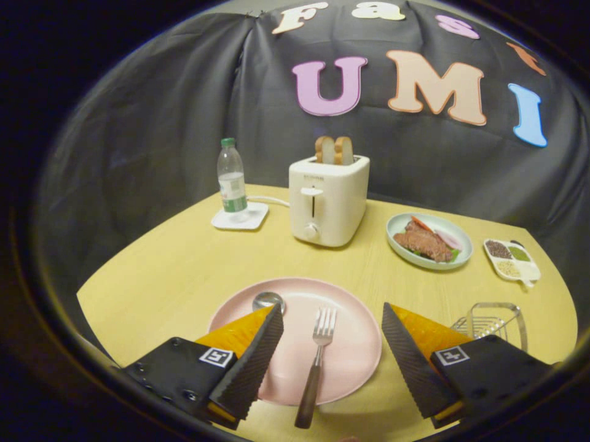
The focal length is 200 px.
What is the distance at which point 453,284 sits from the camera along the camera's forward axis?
0.253 metres

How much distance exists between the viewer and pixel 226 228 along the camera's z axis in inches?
18.76

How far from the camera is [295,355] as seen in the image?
0.189m

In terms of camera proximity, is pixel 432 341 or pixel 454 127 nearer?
pixel 432 341

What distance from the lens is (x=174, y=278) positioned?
0.330 m

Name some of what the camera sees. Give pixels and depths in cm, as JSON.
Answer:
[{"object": "pink plate", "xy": [348, 362], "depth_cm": 16.8}]

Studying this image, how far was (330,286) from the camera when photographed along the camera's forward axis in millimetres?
264

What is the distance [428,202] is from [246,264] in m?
0.625

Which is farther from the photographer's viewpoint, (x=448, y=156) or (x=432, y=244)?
(x=448, y=156)

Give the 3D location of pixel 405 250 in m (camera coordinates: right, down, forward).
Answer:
(0.194, 0.059, 0.315)

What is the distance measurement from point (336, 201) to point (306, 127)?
52.4 cm

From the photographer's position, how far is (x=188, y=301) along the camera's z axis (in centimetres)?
27.9

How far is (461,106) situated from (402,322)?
729 mm

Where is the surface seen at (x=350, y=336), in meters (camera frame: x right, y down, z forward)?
(0.061, 0.163, 0.202)

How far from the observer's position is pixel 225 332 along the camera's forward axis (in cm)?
9.8

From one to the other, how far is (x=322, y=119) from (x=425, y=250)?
62.6 centimetres

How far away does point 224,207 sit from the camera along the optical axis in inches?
19.78

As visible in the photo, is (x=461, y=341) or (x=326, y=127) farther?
(x=326, y=127)
